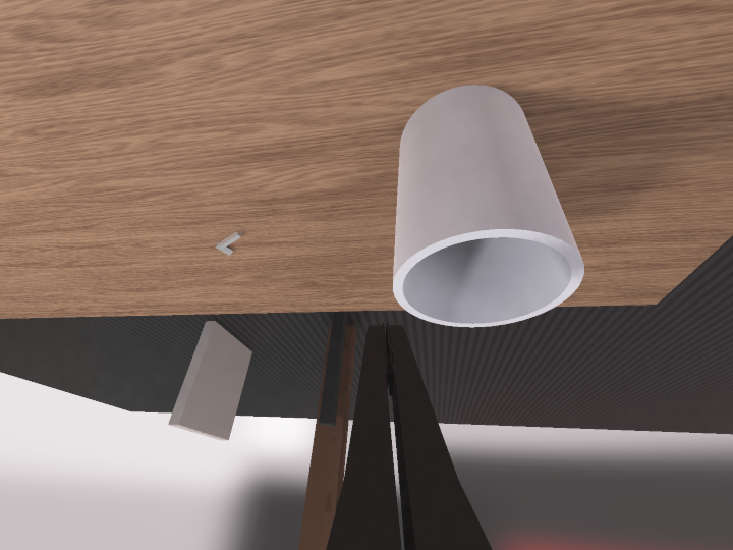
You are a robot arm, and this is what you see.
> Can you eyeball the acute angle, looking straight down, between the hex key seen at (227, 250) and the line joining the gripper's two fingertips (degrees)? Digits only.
39
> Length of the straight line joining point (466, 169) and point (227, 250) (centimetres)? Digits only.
26.3
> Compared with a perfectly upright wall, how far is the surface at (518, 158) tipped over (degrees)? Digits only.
1
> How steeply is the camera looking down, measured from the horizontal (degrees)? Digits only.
34
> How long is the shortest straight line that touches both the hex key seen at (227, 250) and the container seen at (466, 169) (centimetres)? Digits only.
16.8
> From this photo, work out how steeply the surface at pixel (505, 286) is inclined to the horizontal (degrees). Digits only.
89
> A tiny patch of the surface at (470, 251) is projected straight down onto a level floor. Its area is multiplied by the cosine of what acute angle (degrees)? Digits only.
89
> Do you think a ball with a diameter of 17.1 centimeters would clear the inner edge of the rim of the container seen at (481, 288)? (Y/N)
N
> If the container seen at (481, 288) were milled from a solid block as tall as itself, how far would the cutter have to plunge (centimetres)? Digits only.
10.8
